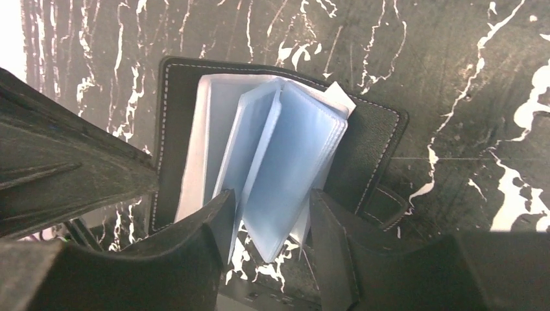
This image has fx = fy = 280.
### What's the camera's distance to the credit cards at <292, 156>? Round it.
That's 6in.

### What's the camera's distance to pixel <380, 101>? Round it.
That's 6in.

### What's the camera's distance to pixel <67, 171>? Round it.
That's 5in.

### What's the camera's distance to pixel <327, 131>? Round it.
That's 5in.

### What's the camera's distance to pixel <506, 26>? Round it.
That's 5in.

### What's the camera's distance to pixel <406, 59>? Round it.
That's 5in.

